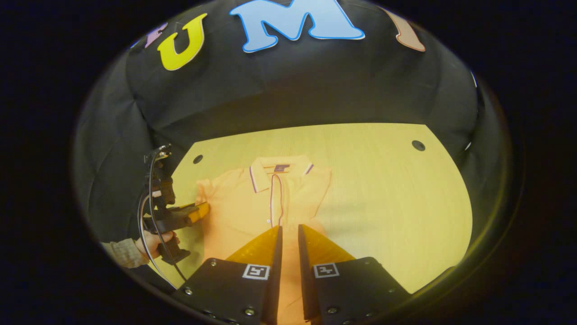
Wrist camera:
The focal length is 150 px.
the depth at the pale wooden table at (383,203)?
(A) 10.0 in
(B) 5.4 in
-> A
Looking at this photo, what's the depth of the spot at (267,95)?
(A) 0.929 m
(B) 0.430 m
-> B
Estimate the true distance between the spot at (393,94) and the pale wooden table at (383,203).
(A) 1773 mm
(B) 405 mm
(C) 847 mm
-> B
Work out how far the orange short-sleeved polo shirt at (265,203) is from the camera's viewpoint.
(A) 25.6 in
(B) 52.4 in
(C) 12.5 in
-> C
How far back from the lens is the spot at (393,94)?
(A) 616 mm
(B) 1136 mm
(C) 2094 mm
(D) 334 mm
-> D
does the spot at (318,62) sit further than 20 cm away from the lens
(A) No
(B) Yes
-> B
